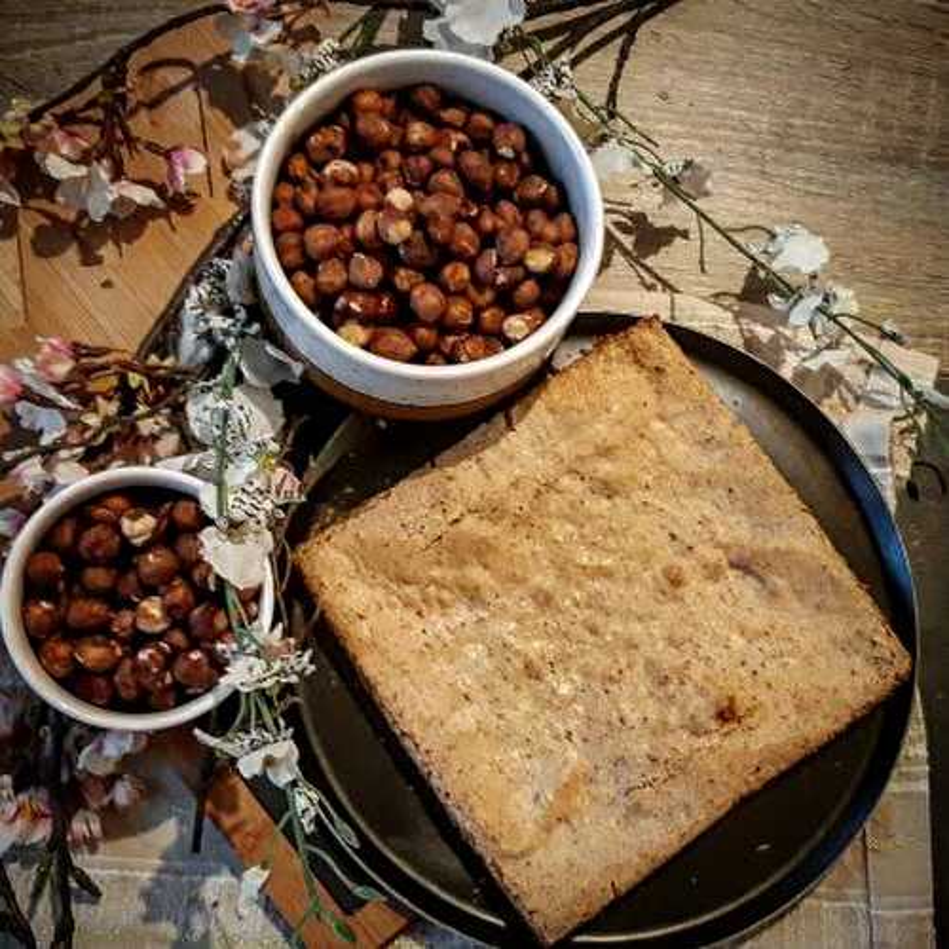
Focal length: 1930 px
1. Is it the white ceramic bowl at column 365, row 365 or the white blossom at column 796, row 249 that's closer to the camera? Reply in plain English.
It looks like the white ceramic bowl is nearer.
2. What's the distance to the pile of hazelnut at column 424, row 226 from the camera position, in inches? Reply in plain English.
It's roughly 28.0 inches from the lens.
3. At what distance from the camera does the rim of white bowl at column 380, row 361 appear, in inches? Reply in plain English.
Looks like 27.2 inches.
4. Determine whether the point at column 169, row 272 is located at a distance greater than 21 inches from the camera. Reply YES or NO.
YES
5. I want to know how far the point at column 644, row 555 is from the camera. (in inches) Reply in plain English.
That's 30.2 inches.
6. how far away is the white ceramic bowl at column 365, row 365 from the white blossom at column 796, row 249
(in inches) Reply in plain English.
approx 8.4 inches
7. How far apart, point to point, are the pile of hazelnut at column 424, row 226 and the rim of white bowl at column 380, row 361, in inches? Reply in plain English.
That's roughly 2.2 inches.
